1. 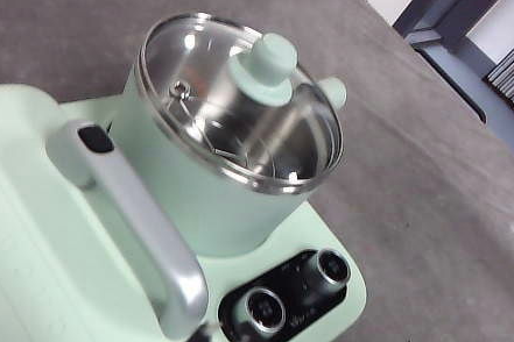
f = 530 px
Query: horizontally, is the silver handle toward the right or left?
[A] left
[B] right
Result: A
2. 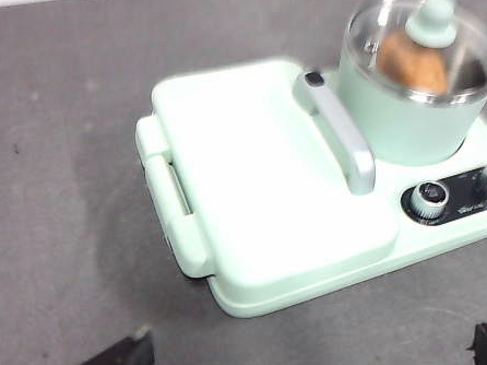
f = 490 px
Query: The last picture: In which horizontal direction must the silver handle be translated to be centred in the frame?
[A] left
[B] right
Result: A
